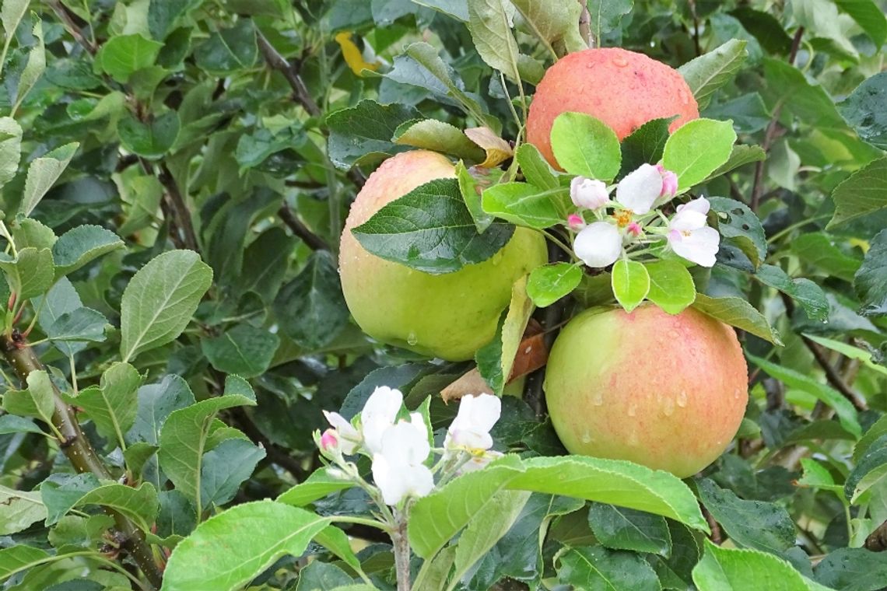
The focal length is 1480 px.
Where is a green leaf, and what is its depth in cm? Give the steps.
Pixel: (548, 480)
Opposite edges: (412, 508), (681, 482)
Size in the image = sqrt((681 - 412)^2 + (508 - 482)^2) = 270 px
Physical size ≈ 8.0 cm
Depth = focal length * physical size / size in the image = 1480 * 8.0 / 270 = 43.9 cm
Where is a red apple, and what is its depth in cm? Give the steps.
Pixel: (647, 386)
Opposite edges: (546, 375), (747, 397)
Size in the image = sqrt((747 - 546)^2 + (397 - 375)^2) = 202 px
Physical size ≈ 7.3 cm
Depth = focal length * physical size / size in the image = 1480 * 7.3 / 202 = 53.5 cm
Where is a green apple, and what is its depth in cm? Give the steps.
Pixel: (422, 293)
Opposite edges: (359, 194), (485, 343)
Size in the image = sqrt((485 - 359)^2 + (343 - 194)^2) = 195 px
Physical size ≈ 7.3 cm
Depth = focal length * physical size / size in the image = 1480 * 7.3 / 195 = 55.4 cm
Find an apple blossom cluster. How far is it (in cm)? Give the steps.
Pixel: (409, 443)
Opposite edges: (320, 450), (490, 438)
Size in the image = sqrt((490 - 320)^2 + (450 - 438)^2) = 170 px
Physical size ≈ 5.3 cm
Depth = focal length * physical size / size in the image = 1480 * 5.3 / 170 = 46.1 cm
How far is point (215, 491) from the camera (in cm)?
56.9
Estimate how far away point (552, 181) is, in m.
0.510
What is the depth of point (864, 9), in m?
0.792
